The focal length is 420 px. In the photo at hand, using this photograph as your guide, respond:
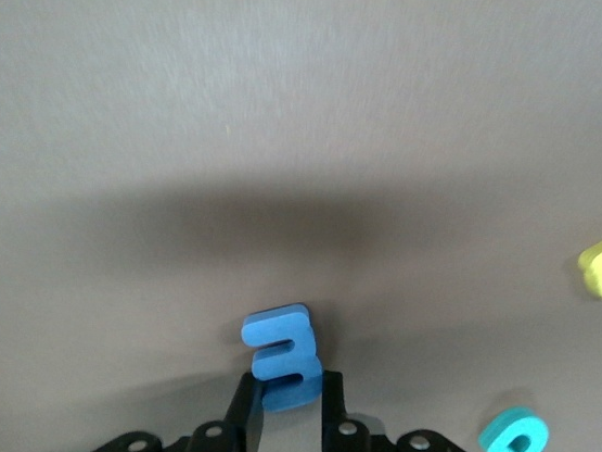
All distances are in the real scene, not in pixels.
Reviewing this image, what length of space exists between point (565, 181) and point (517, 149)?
24 millimetres

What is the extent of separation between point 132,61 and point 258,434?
132 mm

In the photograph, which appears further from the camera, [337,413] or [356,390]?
[356,390]

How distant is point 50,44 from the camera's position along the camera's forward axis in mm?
132

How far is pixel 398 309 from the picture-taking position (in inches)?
6.18

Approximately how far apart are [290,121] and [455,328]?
0.328ft

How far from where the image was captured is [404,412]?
0.165 m

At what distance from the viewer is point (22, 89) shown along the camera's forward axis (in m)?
0.134

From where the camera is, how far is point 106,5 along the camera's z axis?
0.132m

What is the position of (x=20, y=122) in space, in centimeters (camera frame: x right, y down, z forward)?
(-8.8, -3.3, 13.6)

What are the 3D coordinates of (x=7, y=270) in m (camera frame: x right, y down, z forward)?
(-0.099, 0.015, 0.143)

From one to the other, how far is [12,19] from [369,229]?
0.424 feet

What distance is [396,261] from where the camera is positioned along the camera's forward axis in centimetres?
15.4

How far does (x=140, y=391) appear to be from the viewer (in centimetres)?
15.5

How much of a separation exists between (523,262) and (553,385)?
0.189 ft

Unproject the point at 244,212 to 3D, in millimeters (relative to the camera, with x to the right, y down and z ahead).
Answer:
(-19, -5, 146)

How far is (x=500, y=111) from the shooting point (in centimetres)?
14.6

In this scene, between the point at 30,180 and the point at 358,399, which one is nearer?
the point at 30,180

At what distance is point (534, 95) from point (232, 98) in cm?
10.5

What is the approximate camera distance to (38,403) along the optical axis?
15.3cm
